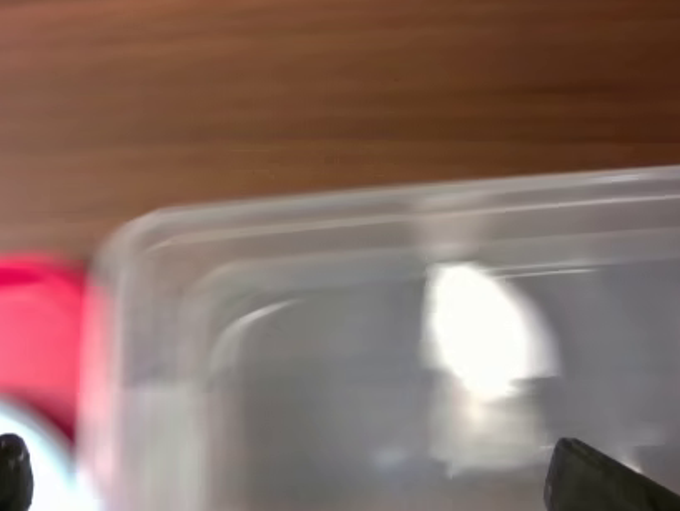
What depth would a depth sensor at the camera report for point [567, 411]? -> 25.5 cm
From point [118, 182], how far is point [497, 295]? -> 19.9 cm
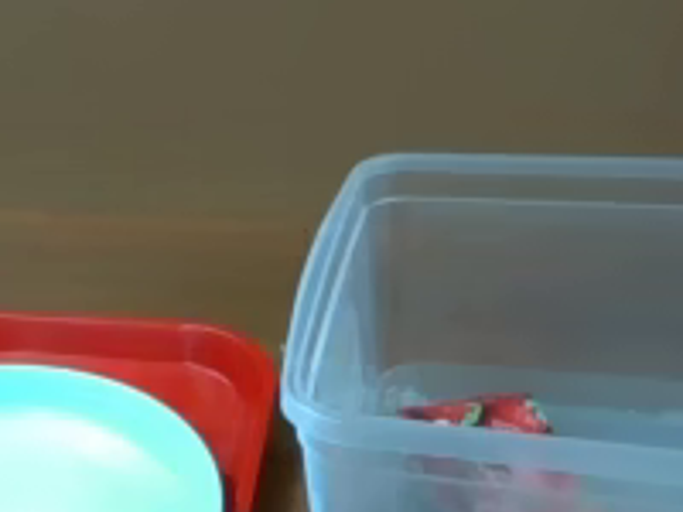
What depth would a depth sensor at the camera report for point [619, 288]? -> 43.8 cm
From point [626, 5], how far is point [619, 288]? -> 18.7 cm
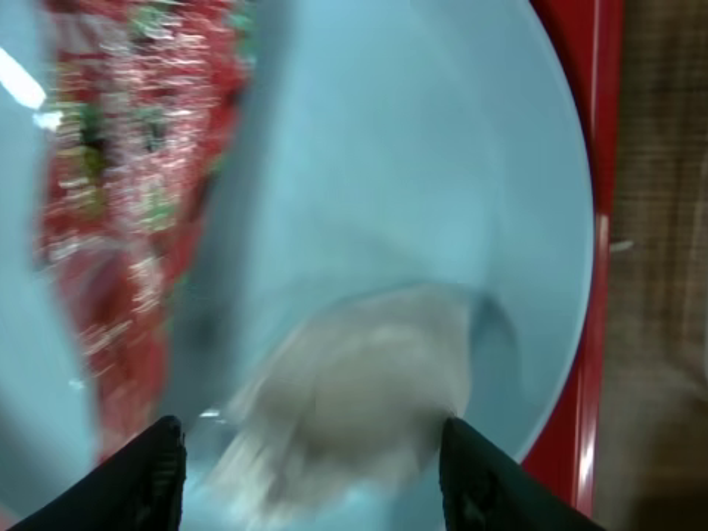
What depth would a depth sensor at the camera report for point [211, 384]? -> 14.1 cm
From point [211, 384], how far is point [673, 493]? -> 14.2 cm
